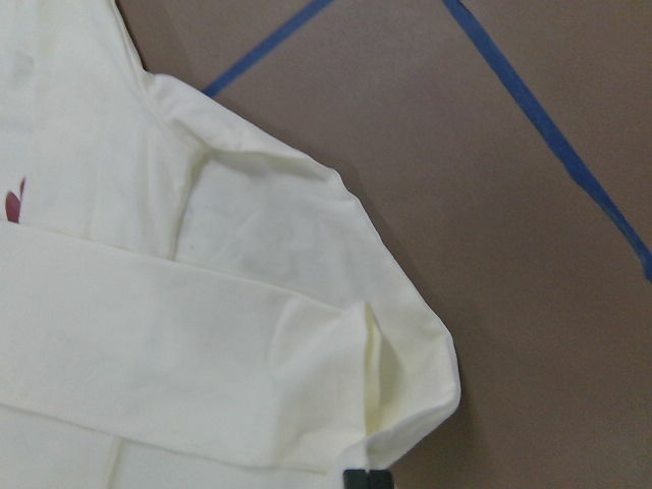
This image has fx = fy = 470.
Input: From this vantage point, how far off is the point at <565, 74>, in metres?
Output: The point at <565, 74> sits about 0.279 m away.
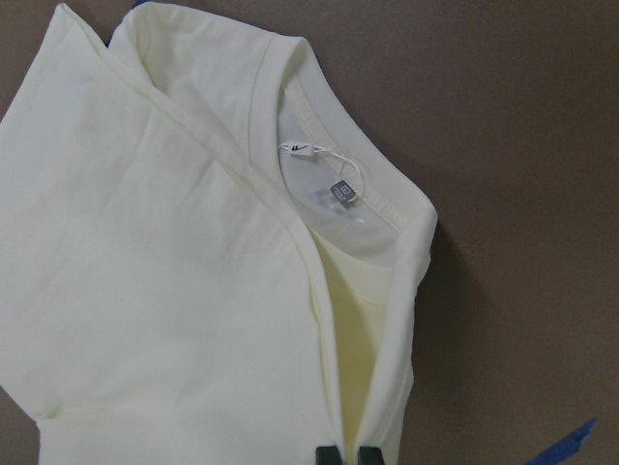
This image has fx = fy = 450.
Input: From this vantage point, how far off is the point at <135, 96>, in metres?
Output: The point at <135, 96> sits about 0.319 m away.
